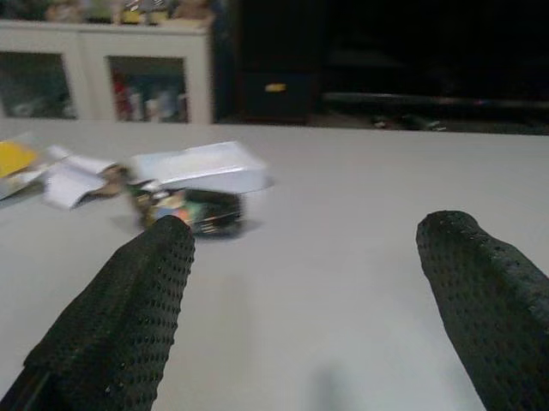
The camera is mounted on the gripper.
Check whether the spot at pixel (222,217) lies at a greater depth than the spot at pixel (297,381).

yes

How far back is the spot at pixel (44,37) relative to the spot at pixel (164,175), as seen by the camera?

24.6in

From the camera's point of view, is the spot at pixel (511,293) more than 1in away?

yes

